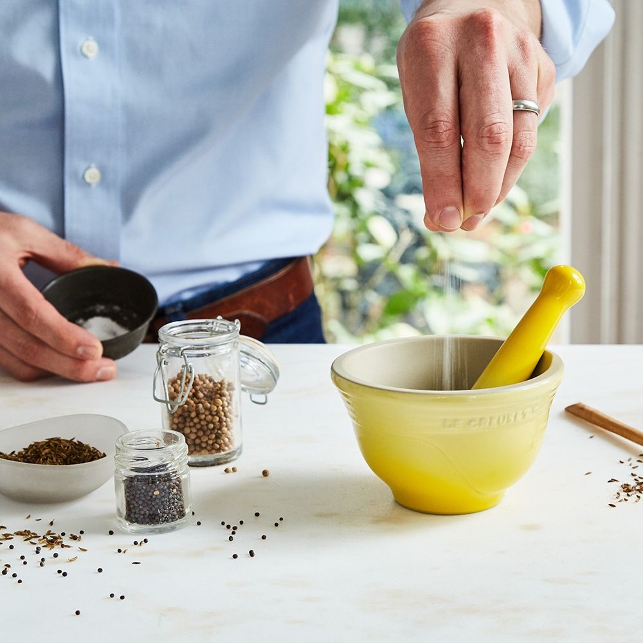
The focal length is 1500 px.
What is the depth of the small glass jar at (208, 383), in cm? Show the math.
Endpoints: (215, 318), (215, 465)
Actual size ≈ 8.4 cm
Size in the image = 465 - 318 = 147 px
Distance = focal length × actual size / size in the image = 1500 × 8.4 / 147 = 85.7 cm
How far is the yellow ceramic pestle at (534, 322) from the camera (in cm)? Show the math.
Endpoints: (575, 268), (496, 388)
Actual size ≈ 7.6 cm
Size in the image = √((575 - 496)² + (388 - 268)²) = 144 px
Distance = focal length × actual size / size in the image = 1500 × 7.6 / 144 = 79.2 cm
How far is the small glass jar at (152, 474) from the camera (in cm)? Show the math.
Endpoints: (152, 429), (152, 532)
Actual size ≈ 5.4 cm
Size in the image = 532 - 429 = 103 px
Distance = focal length × actual size / size in the image = 1500 × 5.4 / 103 = 78.6 cm
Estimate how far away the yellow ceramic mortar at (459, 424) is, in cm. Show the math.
Endpoints: (330, 378), (562, 378)
Actual size ≈ 12.0 cm
Size in the image = 562 - 330 = 232 px
Distance = focal length × actual size / size in the image = 1500 × 12.0 / 232 = 77.6 cm
